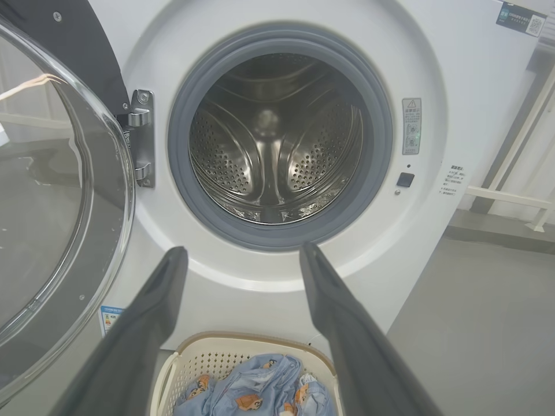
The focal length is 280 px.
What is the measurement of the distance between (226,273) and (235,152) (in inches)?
12.84

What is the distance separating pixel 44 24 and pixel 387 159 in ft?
1.339

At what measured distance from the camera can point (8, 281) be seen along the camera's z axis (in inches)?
9.29

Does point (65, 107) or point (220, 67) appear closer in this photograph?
point (65, 107)

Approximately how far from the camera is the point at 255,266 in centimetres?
49.8

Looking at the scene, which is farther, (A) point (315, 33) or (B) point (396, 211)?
(B) point (396, 211)

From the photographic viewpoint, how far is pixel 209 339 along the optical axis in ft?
1.620

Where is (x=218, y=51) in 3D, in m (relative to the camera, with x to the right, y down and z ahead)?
(-0.069, -0.186, 0.328)

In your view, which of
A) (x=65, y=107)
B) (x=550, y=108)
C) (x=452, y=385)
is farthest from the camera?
(x=550, y=108)

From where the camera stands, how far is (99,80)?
25.4cm

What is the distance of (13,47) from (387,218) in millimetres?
480

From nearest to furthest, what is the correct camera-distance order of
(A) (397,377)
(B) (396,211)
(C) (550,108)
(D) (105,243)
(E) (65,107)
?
(A) (397,377) < (E) (65,107) < (D) (105,243) < (B) (396,211) < (C) (550,108)

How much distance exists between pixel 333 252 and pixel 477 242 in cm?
113.9

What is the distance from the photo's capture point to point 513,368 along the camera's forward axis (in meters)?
0.730

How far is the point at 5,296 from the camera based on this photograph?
9.33 inches

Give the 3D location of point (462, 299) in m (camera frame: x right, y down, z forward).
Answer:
(0.569, 0.284, 0.938)

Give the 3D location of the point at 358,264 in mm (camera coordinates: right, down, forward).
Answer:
(133, 95, 496)

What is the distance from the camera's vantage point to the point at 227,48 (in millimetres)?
327

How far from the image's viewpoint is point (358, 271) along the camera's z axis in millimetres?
494

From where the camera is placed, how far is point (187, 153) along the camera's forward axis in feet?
1.259

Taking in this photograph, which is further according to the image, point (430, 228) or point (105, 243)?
point (430, 228)

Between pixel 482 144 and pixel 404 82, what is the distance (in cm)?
14.2

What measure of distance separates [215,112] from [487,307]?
984mm
